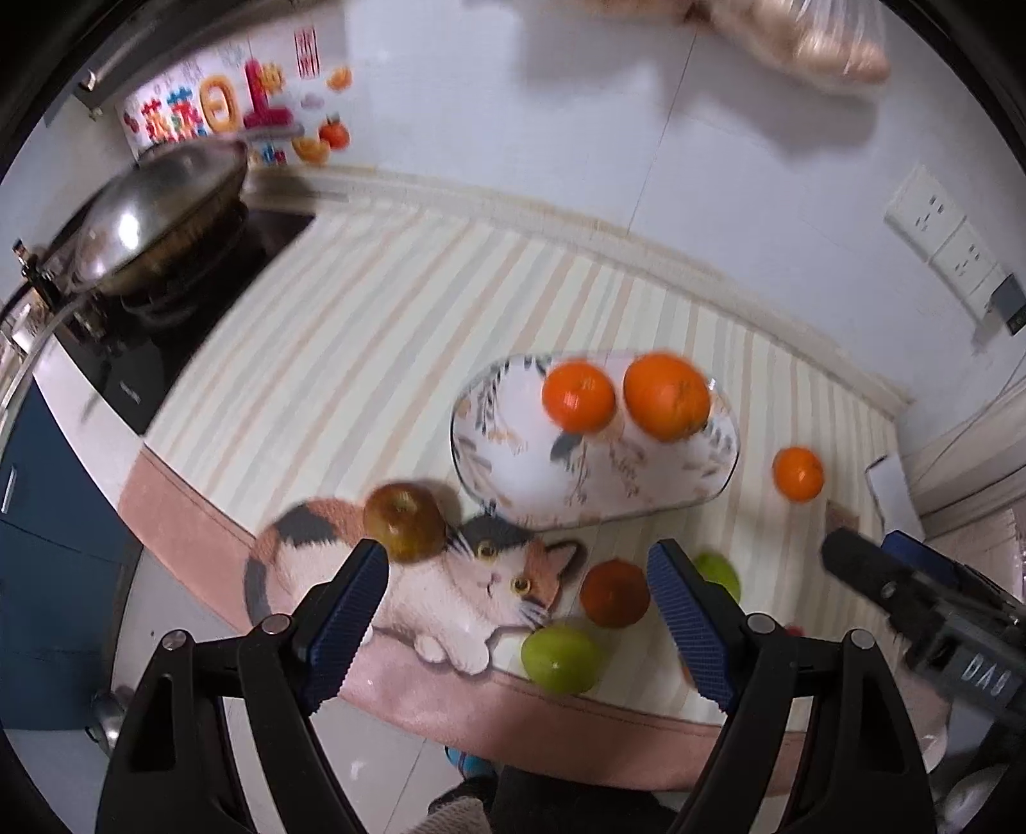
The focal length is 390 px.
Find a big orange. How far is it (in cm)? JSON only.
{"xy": [667, 401], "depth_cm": 30.4}
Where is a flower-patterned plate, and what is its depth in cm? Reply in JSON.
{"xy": [539, 476], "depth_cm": 33.6}
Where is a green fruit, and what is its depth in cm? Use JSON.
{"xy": [561, 658], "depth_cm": 24.3}
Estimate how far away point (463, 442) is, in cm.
32.8
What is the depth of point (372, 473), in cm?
33.1
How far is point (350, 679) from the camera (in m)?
0.255
